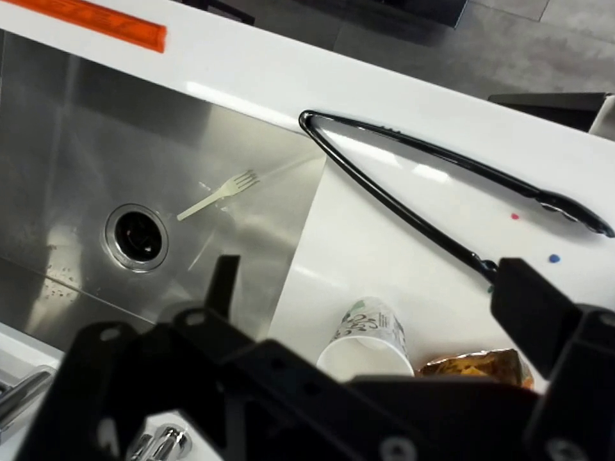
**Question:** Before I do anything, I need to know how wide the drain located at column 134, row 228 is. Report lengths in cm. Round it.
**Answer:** roughly 12 centimetres

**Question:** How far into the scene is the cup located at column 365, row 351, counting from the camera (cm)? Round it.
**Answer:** roughly 42 centimetres

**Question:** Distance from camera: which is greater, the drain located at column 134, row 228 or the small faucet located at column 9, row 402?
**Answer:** the drain

